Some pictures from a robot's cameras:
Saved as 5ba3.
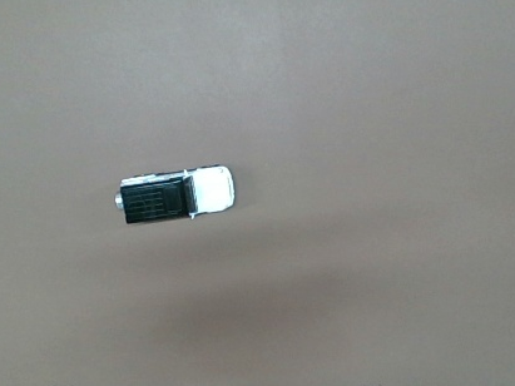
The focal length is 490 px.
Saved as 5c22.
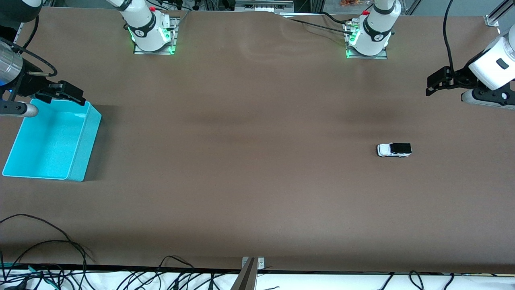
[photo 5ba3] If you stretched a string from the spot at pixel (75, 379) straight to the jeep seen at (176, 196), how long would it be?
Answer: 28.4 cm
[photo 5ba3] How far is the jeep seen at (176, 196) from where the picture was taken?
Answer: 53.8 cm
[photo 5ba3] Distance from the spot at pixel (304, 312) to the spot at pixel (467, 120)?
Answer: 30.3 cm
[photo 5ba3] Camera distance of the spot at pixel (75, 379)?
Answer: 60.8 cm
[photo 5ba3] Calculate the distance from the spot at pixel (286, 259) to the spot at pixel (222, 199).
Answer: 11.1 cm
